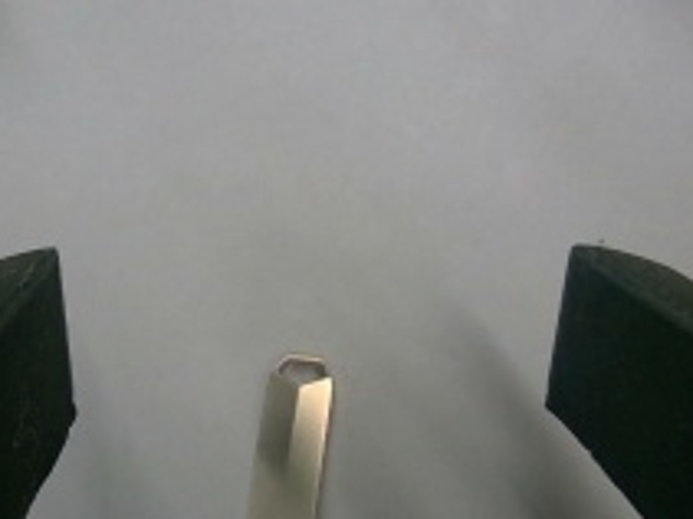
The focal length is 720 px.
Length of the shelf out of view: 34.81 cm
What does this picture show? A shiny metallic object with a small opening at its tip lies on a plain grey surface, with a dark gripper finger on either side of the view.
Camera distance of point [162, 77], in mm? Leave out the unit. 166
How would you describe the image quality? Soft, slightly blurry and grainy.
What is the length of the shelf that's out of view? The shelf is 34.81 cm long.
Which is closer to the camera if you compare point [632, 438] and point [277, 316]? point [632, 438]
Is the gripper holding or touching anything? No, the gripper is open and nothing is between its fingertips.
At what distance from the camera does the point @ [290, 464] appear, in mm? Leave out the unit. 126
